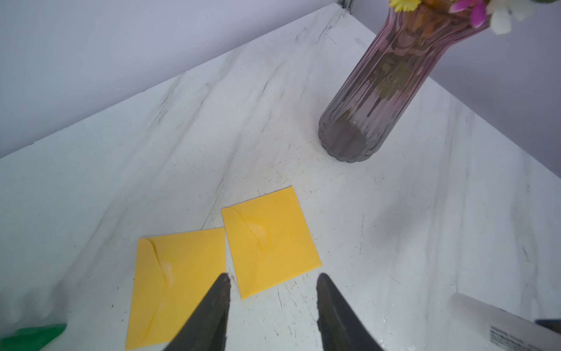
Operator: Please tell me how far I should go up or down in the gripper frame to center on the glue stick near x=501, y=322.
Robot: down: 6.8 cm
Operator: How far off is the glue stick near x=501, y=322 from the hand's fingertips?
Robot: 17.9 cm
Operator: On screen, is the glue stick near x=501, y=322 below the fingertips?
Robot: yes
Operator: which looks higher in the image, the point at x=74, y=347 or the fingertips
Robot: the fingertips
